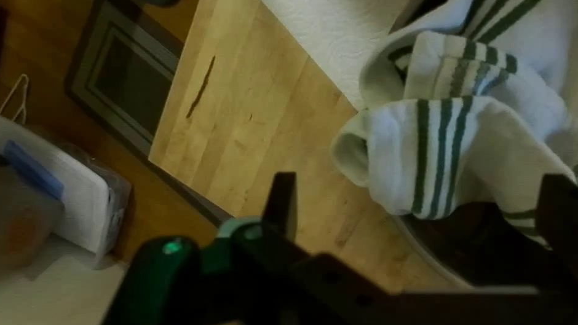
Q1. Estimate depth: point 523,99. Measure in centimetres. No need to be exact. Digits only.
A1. 24

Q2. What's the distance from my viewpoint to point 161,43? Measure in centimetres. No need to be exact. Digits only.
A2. 160

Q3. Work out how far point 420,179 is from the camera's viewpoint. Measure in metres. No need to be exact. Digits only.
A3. 0.25

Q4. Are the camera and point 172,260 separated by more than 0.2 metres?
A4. No.

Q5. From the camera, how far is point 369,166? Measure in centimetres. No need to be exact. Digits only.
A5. 26

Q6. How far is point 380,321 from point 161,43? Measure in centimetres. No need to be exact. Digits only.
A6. 165

